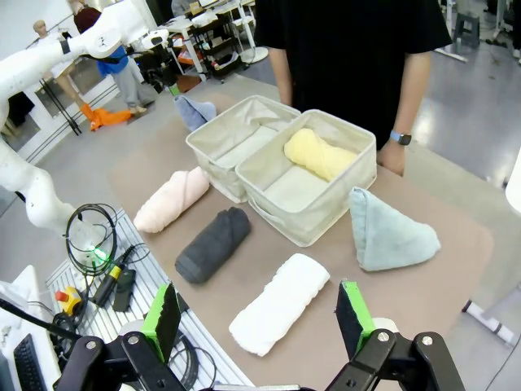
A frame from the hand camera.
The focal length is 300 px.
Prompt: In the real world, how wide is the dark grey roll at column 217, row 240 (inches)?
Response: 3.4

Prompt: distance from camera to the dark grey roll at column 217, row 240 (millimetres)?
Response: 658

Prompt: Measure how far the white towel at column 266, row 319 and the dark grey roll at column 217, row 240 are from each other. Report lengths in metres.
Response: 0.221

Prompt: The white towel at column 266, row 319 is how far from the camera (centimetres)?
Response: 51.5

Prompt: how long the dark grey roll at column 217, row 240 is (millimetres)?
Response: 207

